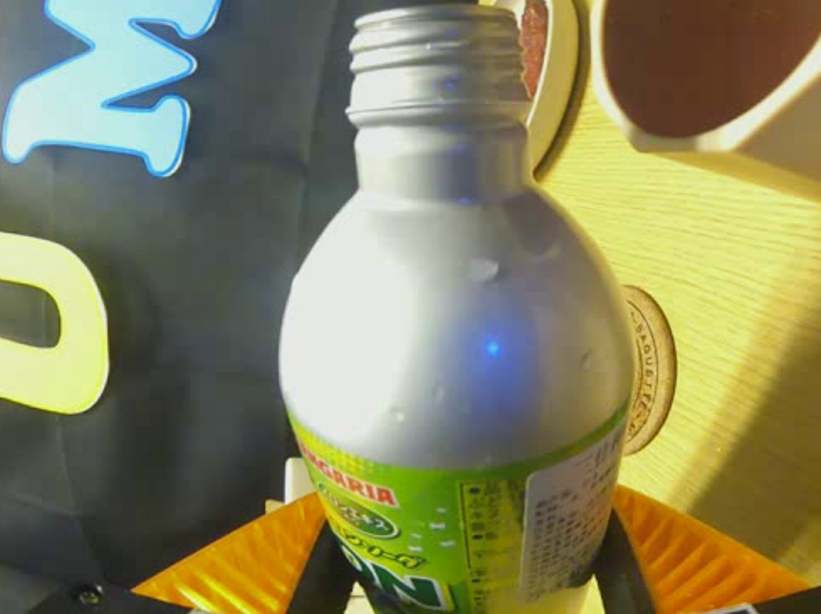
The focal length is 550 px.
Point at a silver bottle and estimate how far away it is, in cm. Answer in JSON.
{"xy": [459, 353], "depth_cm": 7.5}
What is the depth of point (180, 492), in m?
0.64
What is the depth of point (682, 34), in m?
0.11
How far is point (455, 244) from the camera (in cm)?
7.8
